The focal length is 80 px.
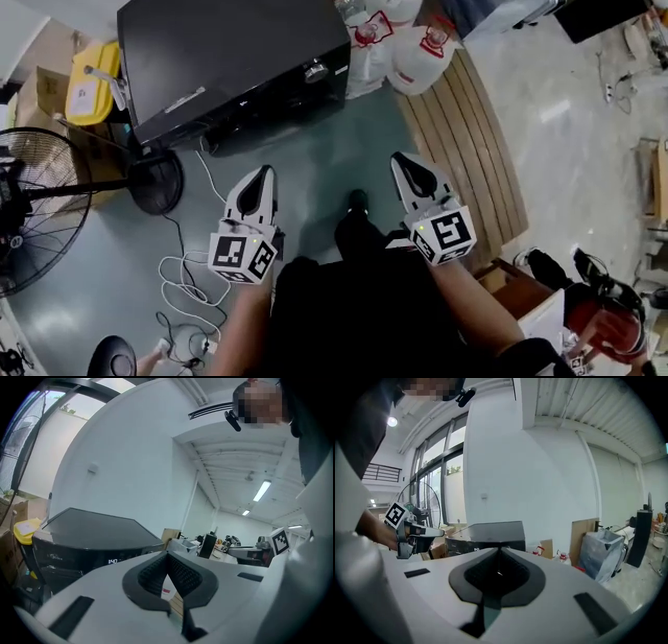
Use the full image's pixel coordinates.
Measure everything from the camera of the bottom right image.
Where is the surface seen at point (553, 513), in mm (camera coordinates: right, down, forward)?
(770, 42, 1042)

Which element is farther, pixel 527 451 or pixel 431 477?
pixel 431 477

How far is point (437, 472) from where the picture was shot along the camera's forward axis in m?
1.85

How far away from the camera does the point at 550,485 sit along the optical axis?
102.4cm

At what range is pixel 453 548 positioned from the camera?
503 mm

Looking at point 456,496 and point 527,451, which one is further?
point 456,496

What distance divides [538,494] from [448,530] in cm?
171.6

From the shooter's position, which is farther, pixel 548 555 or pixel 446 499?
pixel 446 499

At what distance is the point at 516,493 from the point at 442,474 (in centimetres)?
205.1

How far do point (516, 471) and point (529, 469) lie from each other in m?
0.20

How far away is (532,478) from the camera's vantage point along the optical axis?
1.07m

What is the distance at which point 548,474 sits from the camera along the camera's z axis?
1021mm

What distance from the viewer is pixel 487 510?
1.25 m

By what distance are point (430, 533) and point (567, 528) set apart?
150.7 centimetres

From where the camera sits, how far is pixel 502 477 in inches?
45.72

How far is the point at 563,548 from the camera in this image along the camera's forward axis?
40.30 inches

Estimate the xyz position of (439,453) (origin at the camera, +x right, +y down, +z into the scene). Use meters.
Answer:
(-1.958, -1.825, 1.782)
